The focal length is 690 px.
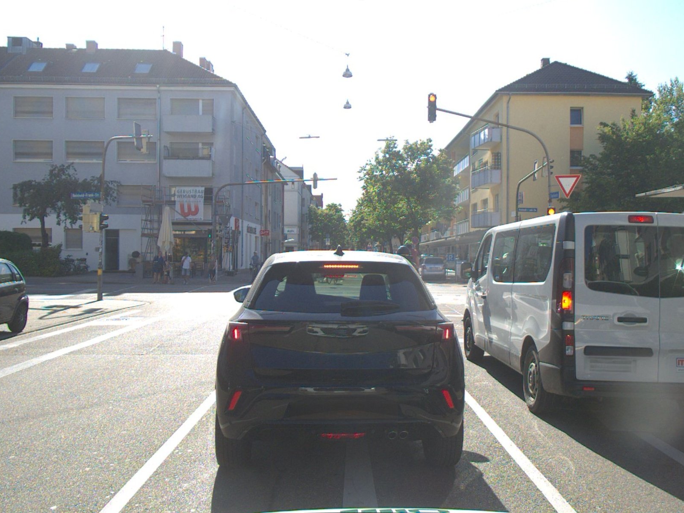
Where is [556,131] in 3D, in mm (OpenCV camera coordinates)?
(14673, -8143, 46857)

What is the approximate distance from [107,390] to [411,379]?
15.3ft

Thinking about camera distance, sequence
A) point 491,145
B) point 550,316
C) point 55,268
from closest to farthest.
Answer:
point 550,316 → point 55,268 → point 491,145

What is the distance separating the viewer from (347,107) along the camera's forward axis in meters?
33.8

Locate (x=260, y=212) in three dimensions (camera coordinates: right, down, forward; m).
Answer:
(-7.39, -3.79, 62.68)

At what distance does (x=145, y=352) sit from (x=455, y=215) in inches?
2328

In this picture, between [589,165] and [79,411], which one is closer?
[79,411]

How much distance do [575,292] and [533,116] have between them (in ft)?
142

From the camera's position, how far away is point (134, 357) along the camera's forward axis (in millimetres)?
10452

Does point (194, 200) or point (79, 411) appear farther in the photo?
point (194, 200)

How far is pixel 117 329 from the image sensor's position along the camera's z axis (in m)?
14.4

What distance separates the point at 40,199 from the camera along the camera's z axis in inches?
1503

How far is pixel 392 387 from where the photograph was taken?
4.50 meters

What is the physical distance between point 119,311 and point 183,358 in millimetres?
9841

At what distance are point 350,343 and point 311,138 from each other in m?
43.2

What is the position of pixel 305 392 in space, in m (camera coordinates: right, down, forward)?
(-0.23, 0.84, 4.48)

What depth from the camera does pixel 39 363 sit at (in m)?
10.1

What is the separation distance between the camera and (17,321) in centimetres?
1379

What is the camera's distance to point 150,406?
7.14 metres

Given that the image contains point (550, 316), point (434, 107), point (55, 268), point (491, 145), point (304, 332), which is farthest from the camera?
point (491, 145)

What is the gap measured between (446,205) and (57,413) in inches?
2019

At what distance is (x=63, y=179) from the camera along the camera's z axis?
38.8 meters

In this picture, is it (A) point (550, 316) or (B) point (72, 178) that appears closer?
(A) point (550, 316)
